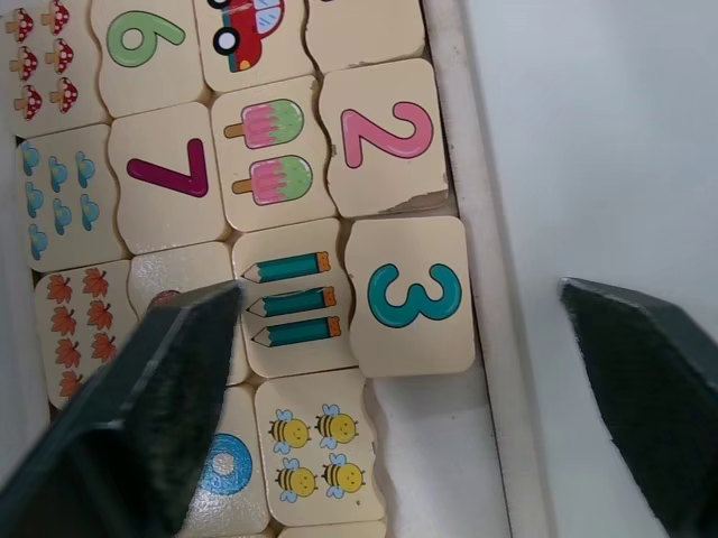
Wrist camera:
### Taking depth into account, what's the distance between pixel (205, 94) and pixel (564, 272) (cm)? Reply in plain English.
I get 10.0cm.

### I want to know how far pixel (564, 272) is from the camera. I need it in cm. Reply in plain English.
That's 10.6cm.

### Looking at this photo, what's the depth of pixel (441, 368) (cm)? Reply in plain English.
It's roughly 10.4cm from the lens.

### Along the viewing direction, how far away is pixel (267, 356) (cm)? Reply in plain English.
10.8cm or so.

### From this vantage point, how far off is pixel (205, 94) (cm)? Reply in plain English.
About 11.3cm from the camera.

